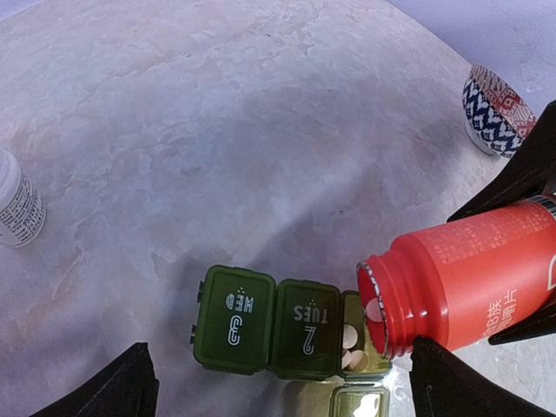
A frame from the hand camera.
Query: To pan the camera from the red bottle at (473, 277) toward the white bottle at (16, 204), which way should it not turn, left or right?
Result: right
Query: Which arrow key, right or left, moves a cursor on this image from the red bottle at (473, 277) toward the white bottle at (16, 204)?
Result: left
